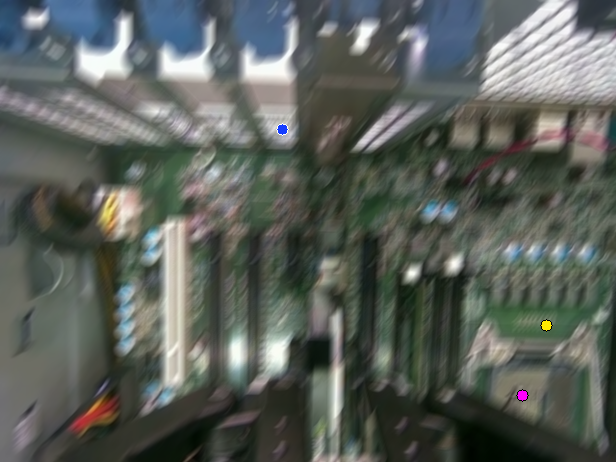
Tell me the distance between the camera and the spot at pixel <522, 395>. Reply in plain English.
As far as I can tell, the spot at pixel <522, 395> is 21.1 cm from the camera.
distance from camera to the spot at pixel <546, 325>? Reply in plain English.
Relative to the camera, the spot at pixel <546, 325> sits at a depth of 21.0 cm.
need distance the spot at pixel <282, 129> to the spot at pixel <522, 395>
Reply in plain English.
As the crow flies, the spot at pixel <282, 129> to the spot at pixel <522, 395> is 19.6 cm.
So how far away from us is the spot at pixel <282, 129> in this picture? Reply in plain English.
Looking through the camera, the spot at pixel <282, 129> is about 15.7 cm away.
